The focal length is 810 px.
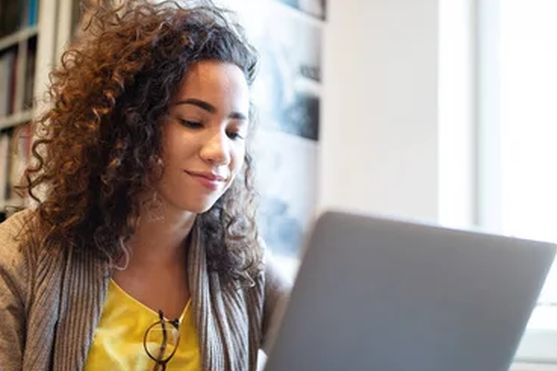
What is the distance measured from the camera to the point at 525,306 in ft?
2.64

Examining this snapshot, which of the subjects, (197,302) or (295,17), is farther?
(295,17)

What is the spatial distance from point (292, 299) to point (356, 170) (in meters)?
1.83

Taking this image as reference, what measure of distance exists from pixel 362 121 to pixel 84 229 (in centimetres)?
132

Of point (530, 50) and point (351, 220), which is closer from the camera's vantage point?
point (351, 220)

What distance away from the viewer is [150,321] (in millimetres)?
1262

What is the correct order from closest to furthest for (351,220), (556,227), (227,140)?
(351,220), (227,140), (556,227)

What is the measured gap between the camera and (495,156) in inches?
91.3

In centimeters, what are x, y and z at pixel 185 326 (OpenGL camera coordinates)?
(-15, -22, -129)

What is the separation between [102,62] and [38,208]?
0.27 meters

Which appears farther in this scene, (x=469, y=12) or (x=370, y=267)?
(x=469, y=12)

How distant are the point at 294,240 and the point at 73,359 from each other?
119 cm

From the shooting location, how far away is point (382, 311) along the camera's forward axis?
2.18 ft

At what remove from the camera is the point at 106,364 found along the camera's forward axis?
46.9 inches

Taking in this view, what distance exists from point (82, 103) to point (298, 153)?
1.05 metres

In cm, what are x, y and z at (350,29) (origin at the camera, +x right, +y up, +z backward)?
(22, 48, -251)

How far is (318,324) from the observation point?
628 millimetres

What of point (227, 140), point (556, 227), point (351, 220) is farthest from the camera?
point (556, 227)

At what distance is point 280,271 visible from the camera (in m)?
1.47

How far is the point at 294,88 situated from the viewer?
92.6 inches

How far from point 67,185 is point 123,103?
16cm

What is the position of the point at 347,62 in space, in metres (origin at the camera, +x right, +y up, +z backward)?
(0.21, 0.37, -2.50)

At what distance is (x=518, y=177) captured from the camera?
229cm
